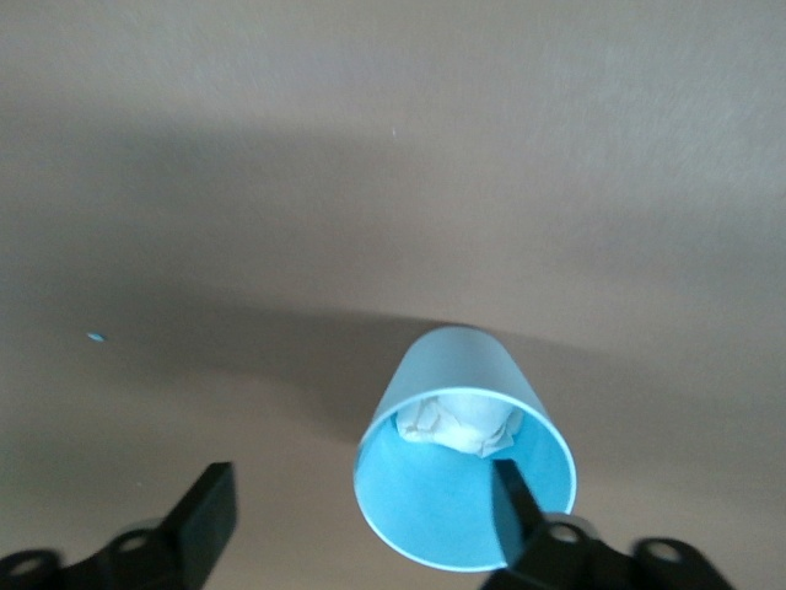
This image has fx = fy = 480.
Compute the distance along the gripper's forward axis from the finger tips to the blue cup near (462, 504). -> 0.03 metres
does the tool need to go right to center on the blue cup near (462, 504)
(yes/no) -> Yes
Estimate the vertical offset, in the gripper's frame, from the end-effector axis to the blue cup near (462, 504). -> Down: 0.03 metres
